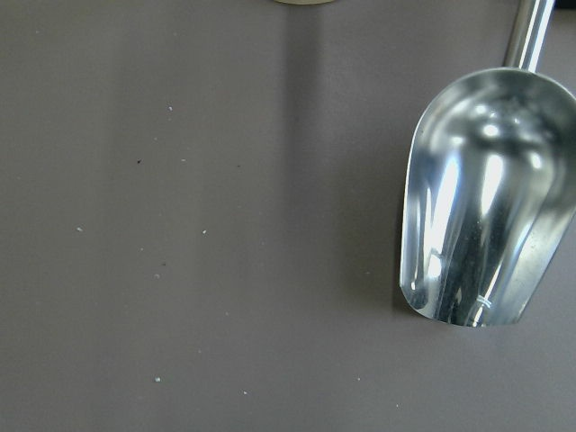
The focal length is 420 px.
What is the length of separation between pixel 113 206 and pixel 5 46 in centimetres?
15.5

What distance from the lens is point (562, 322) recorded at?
251mm

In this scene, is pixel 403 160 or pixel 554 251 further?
pixel 403 160

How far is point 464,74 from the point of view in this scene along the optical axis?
284 millimetres

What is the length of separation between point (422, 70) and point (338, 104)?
0.205 feet

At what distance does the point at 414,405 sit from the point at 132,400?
0.566ft

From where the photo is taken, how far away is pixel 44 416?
26.0cm

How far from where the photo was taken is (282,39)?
29.7 cm

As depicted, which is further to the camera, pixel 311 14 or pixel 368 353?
pixel 311 14

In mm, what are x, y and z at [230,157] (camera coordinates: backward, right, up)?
(-284, -40, 39)

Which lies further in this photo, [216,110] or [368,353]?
[216,110]

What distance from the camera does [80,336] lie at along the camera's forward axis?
0.879 feet

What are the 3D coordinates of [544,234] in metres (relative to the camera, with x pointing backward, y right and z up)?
(-0.238, 0.146, -0.011)

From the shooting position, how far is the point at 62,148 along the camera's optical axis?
29.2 centimetres

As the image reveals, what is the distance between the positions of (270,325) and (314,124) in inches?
5.36

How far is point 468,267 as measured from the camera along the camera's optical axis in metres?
0.245

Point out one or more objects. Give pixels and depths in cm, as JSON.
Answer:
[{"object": "metal scoop", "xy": [490, 197], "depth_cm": 24.6}]

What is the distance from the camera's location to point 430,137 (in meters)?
0.244
